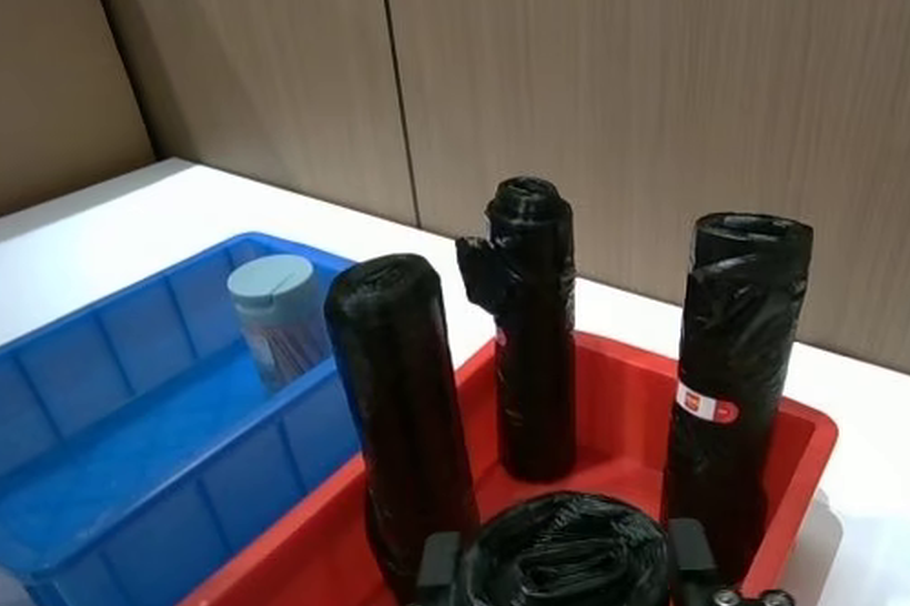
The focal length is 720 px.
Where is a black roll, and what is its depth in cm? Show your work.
Position in the image: (563, 592)
Edge pixels: (450, 599), (668, 599)
Size in the image = 668 - 450 = 218 px
Actual size ~ 4.3 cm
Distance = focal length * actual size / size in the image = 720 * 4.3 / 218 = 14.2 cm
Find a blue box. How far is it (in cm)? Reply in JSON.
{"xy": [79, 437], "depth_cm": 42.3}
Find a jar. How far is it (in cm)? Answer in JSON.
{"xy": [281, 313], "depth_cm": 41.0}
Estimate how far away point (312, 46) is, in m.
0.616
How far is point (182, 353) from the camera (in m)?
0.471
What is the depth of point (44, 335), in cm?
39.7
